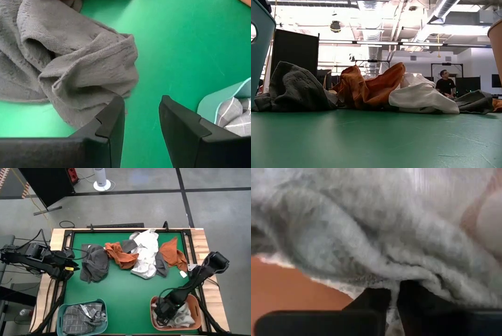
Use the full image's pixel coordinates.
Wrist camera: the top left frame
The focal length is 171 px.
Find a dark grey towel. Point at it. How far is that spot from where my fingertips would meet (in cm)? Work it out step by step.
Where the fingertips would meet: pixel (141, 104), depth ~ 11.0 cm
Dark grey towel: pixel (61, 57), depth ~ 24.7 cm
Ahead = object depth - fingertip depth = 24.7 - 11.0 = 13.7 cm
Right of the fingertips ~ -10.4 cm
Down from the fingertips ~ -4.4 cm
Distance = sqrt(ahead**2 + right**2 + down**2) = sqrt(13.7**2 + (-10.4)**2 + (-4.4)**2) = 17.8 cm
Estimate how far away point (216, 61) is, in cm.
40.2
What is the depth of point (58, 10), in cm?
30.0
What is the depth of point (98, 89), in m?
0.285
